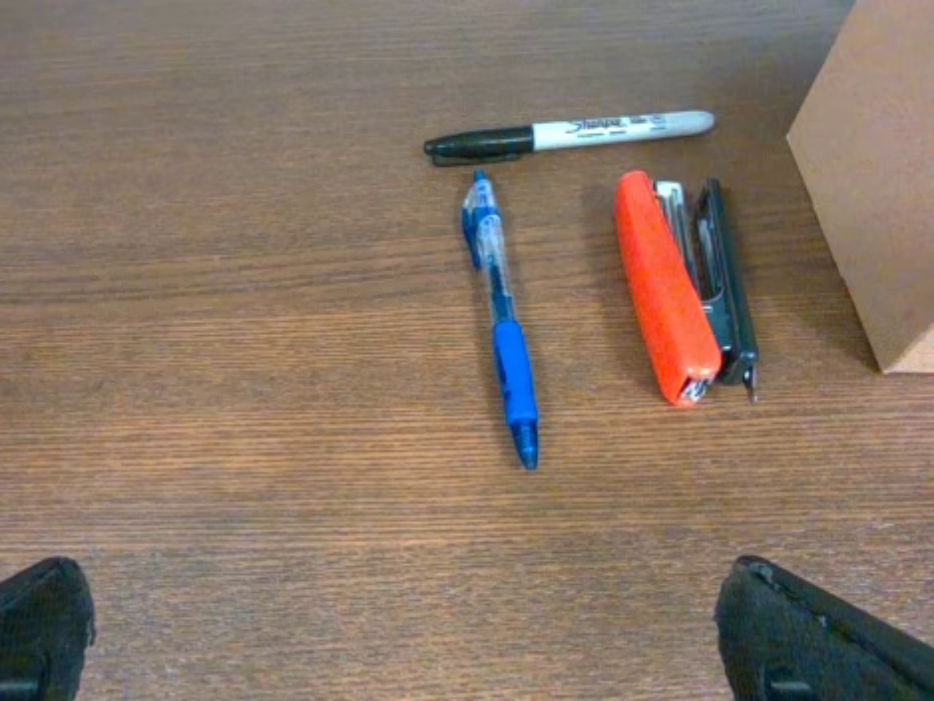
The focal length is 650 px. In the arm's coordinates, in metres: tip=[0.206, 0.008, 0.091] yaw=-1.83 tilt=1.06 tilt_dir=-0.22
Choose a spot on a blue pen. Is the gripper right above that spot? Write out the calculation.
Blue pen: pixel (482, 226)
Going straight down, the gripper lands at: (430, 692)
Error right in the picture ≈ 0.023 m
Error up in the picture ≈ 0.175 m
Picture right, in the arm's axes = (cos(yaw), sin(yaw)) = (cos(-1.83), sin(-1.83)) = (-0.256, -0.967)
Picture up, in the arm's axes = (-sin(yaw), cos(yaw)) = (0.967, -0.256)
Move = error right · picture right + error up · picture up = 0.023 · (-0.256, -0.967) + 0.175 · (0.967, -0.256) = (0.163, -0.067) m
New position = tip + move = (0.206, 0.008) + (0.163, -0.067) = (0.369, -0.059) m
Length of the move = √(0.163² + (-0.067)²) = 0.176 m
Lined up (within 0.02 m)? 0.176 ≥ 0.02, so no
